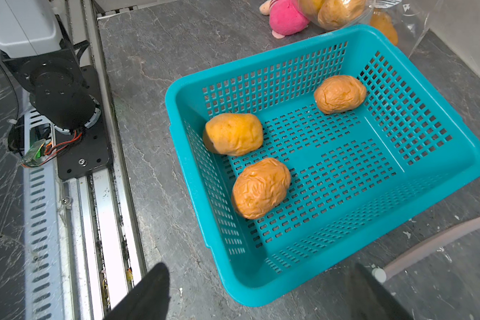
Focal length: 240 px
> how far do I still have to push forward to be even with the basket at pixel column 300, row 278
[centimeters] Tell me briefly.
Roughly 8.2 centimetres ahead of the tips.
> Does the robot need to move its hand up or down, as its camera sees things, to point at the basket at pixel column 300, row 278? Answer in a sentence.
Camera frame says down.
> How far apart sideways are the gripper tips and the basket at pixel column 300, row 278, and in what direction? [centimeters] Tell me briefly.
Around 3.3 centimetres to the right.
